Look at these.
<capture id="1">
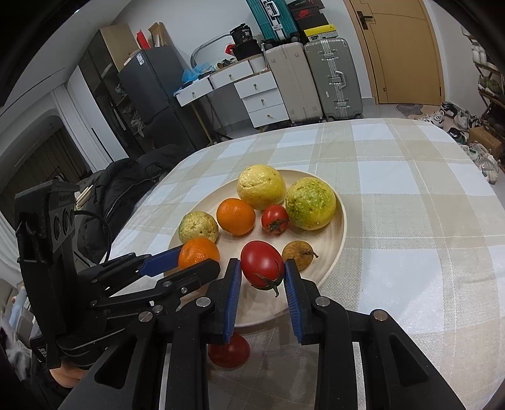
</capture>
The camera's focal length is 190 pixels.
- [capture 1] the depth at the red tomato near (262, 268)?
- Approx. 4.3 inches.
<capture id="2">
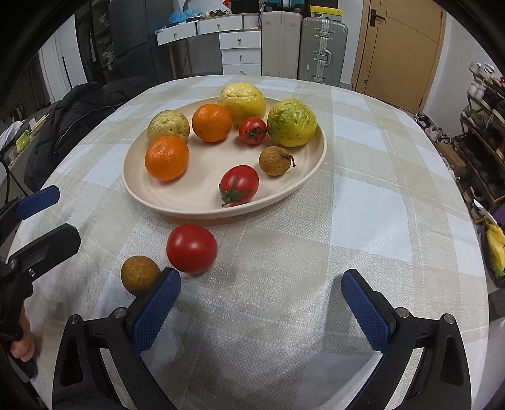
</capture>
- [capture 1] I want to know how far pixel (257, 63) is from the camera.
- Approx. 47.5 inches.
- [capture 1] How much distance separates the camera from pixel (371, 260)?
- Approx. 5.7 inches.
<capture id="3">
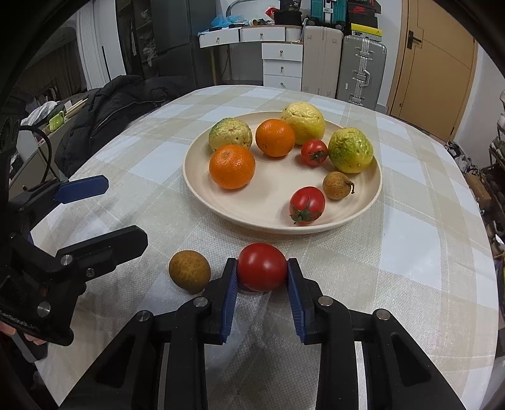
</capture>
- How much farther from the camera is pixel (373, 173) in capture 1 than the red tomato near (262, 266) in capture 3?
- 4.4 inches.
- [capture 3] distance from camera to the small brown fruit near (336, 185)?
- Approx. 5.9 inches.
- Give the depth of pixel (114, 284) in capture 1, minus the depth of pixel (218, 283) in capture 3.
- 1.4 inches.
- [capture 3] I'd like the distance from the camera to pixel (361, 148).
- Approx. 6.0 inches.
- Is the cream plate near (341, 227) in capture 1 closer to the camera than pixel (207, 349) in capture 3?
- Nope.
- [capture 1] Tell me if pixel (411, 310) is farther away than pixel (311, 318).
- Yep.
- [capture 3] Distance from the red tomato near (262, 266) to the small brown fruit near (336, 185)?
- Approx. 3.7 inches.
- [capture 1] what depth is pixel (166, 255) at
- Approx. 6.6 inches.
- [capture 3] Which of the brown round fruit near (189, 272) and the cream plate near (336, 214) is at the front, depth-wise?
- The brown round fruit.
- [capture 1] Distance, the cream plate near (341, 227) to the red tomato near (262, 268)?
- Approx. 3.3 inches.
